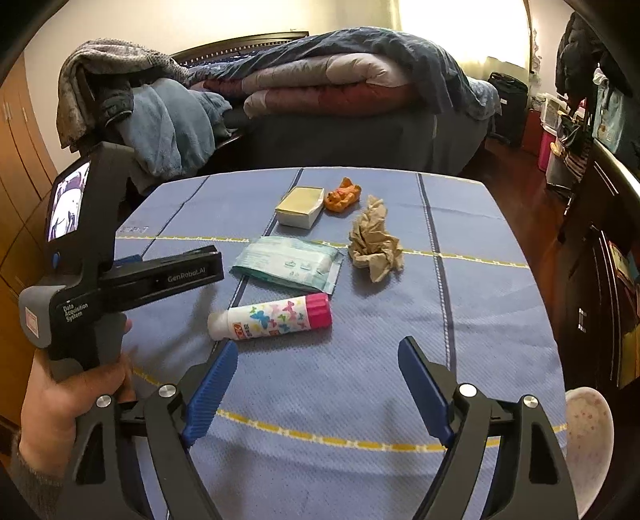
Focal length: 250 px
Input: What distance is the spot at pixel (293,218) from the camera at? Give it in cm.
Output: Roughly 23.4cm.
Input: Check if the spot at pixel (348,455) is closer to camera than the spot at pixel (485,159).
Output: Yes.
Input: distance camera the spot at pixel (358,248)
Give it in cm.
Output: Roughly 19.3cm.
